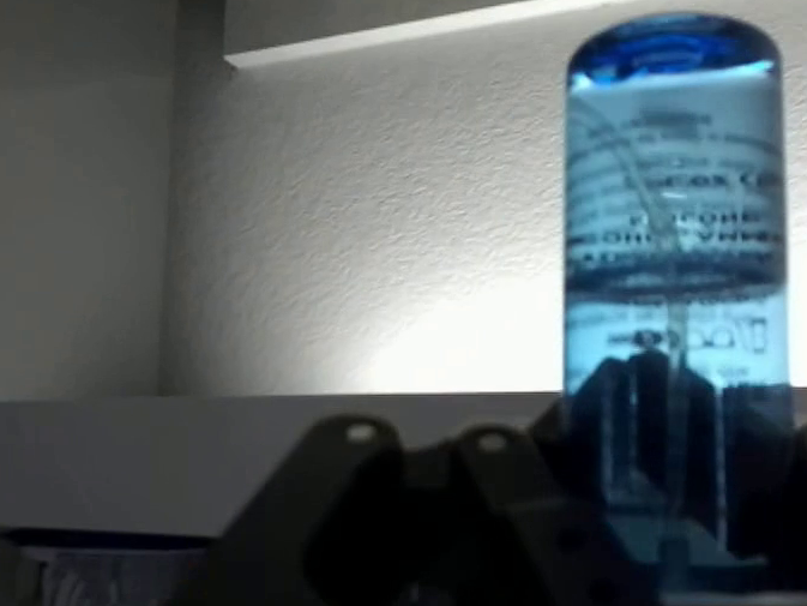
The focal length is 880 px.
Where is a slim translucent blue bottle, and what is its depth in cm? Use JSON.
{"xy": [678, 395], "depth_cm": 12.6}
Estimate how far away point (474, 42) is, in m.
0.70
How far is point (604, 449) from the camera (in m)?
0.13
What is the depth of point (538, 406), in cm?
31.6
